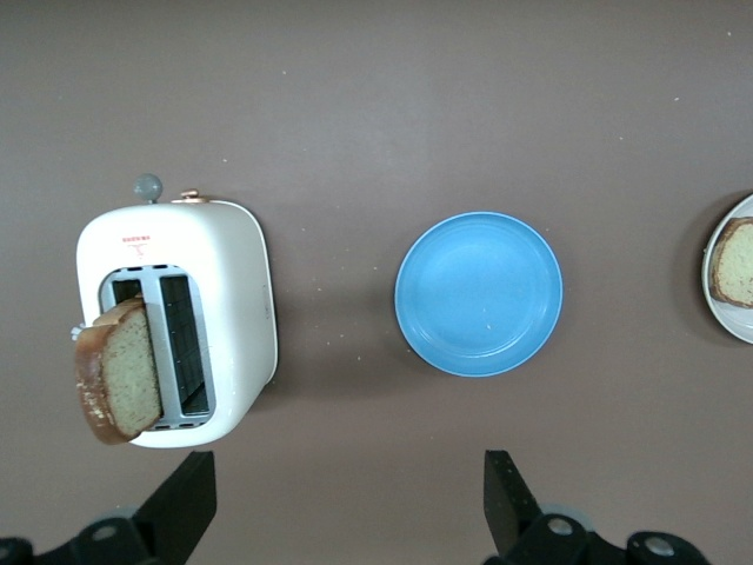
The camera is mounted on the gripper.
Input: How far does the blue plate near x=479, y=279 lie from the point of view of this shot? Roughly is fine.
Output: The camera is 0.55 m from the blue plate near x=479, y=279.
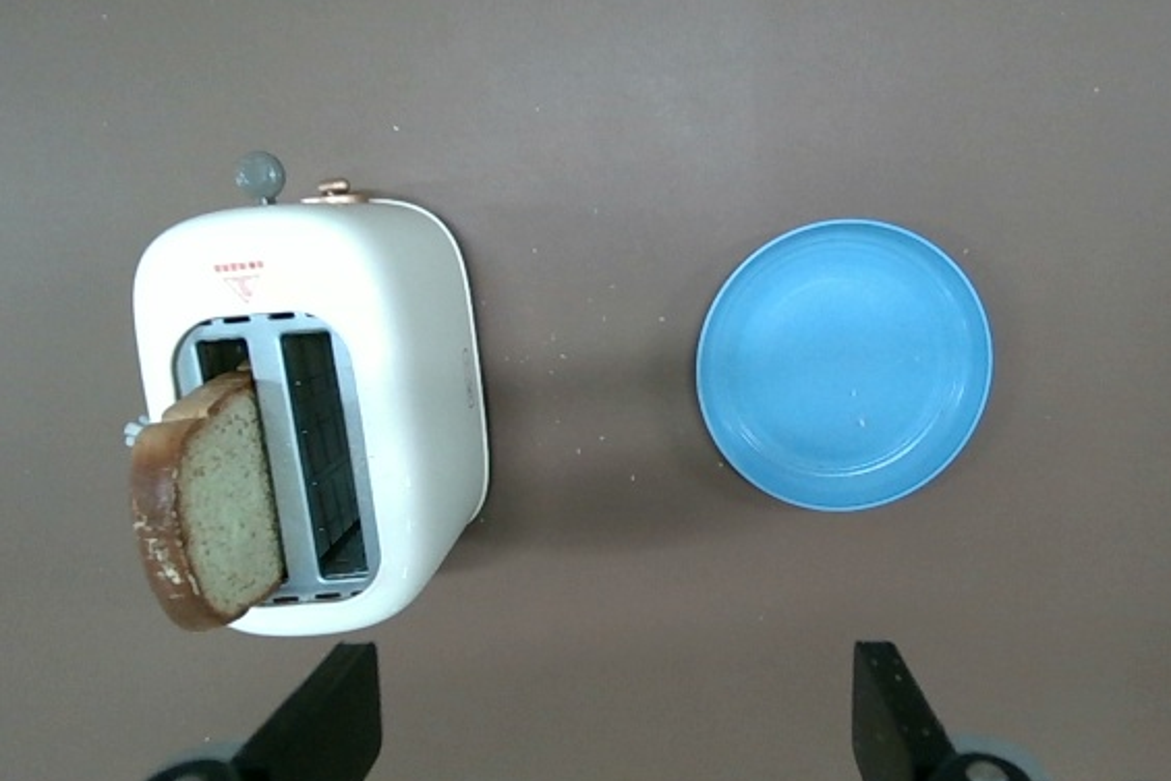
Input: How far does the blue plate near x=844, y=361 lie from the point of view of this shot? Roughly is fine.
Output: The camera is 0.55 m from the blue plate near x=844, y=361.
